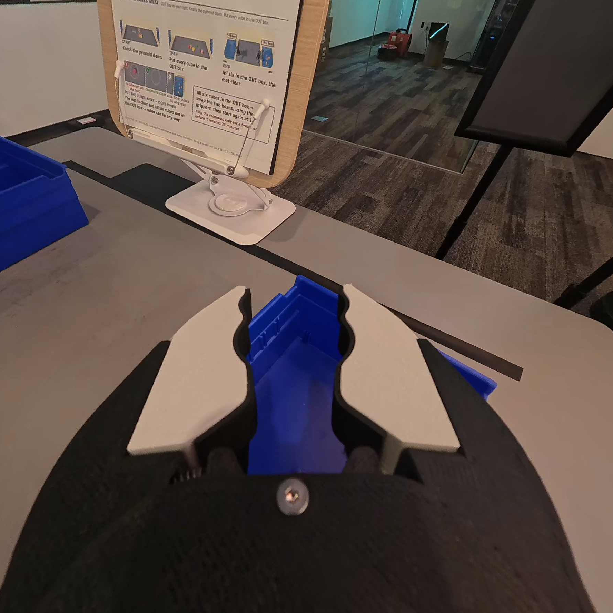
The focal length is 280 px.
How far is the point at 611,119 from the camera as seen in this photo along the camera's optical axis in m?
2.654

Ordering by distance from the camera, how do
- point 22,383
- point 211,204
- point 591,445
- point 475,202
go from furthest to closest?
1. point 475,202
2. point 211,204
3. point 591,445
4. point 22,383

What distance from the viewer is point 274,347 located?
33.0cm

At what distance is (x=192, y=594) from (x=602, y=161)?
13.940 ft

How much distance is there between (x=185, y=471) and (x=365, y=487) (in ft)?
0.132

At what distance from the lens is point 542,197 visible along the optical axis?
2.218 m

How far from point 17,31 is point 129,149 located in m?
2.626

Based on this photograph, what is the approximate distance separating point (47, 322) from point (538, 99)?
0.936m

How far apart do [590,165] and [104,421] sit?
13.241 feet

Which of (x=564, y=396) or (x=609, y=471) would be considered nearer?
(x=609, y=471)

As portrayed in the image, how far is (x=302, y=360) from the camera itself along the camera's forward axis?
1.165 ft

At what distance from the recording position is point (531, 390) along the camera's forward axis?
362 mm

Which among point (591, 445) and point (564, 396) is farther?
point (564, 396)

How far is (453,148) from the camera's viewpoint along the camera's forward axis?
273.3 cm

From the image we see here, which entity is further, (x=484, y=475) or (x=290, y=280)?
(x=290, y=280)

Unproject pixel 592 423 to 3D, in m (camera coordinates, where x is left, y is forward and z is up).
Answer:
(-0.335, 0.343, -0.137)

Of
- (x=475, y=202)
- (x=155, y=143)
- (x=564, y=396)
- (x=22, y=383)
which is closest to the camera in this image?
(x=22, y=383)

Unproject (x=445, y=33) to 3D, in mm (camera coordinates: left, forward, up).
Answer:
(-2461, 4981, 4881)

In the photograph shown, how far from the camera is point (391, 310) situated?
0.424 metres

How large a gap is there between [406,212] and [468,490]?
6.893ft

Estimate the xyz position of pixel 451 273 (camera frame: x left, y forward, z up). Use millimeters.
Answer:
(-248, 489, 59)

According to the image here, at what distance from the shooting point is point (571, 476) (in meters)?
0.305

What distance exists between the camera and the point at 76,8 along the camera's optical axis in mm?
2123
